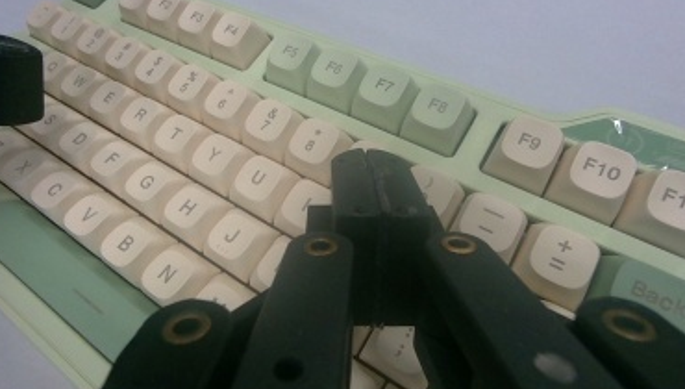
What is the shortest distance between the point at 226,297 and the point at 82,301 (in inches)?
1.73

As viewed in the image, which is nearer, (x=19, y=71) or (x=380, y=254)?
(x=380, y=254)

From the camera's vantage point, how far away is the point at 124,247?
120mm

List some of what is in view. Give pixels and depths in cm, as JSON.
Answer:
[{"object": "keyboard", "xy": [361, 95], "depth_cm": 12.9}]

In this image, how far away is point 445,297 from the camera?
0.062 m

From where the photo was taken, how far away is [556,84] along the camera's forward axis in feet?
0.563

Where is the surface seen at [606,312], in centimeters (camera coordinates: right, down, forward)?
(3.7, 1.7, 5.7)

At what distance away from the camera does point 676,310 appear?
92mm

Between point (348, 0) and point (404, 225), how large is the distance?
0.593 ft

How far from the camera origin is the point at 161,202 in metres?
0.126

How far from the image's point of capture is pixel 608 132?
0.120 metres

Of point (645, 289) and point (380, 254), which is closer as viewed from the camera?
point (380, 254)

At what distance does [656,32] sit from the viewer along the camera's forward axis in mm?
179

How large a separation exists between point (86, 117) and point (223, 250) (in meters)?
0.091

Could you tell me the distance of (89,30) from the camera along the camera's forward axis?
0.545 feet

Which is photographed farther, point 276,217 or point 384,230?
point 276,217

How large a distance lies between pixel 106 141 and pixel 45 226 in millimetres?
35

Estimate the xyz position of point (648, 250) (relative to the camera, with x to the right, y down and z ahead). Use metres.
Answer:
(0.078, 0.014, 0.104)
